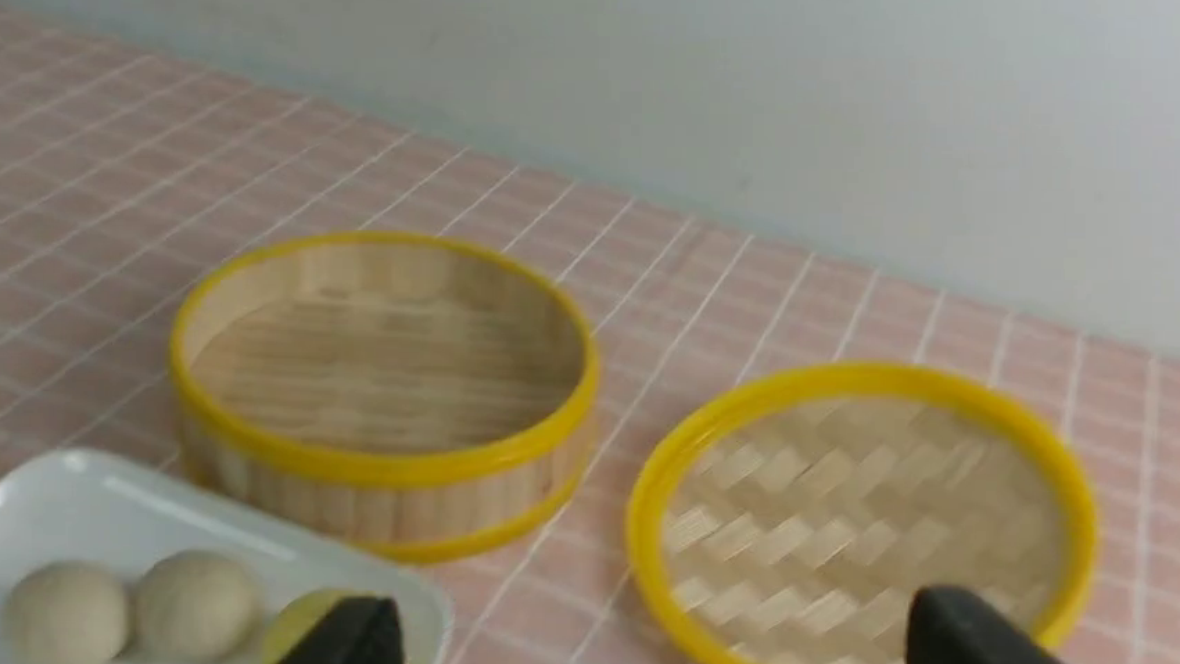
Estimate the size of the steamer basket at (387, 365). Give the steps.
Actual size ≈ 21.1 cm
Edge pixels: (171, 369), (589, 419)
Size in the image = √((589 − 171)² + (419 − 369)²) = 421 px
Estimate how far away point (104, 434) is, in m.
0.678
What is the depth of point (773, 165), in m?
0.933
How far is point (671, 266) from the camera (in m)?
0.899
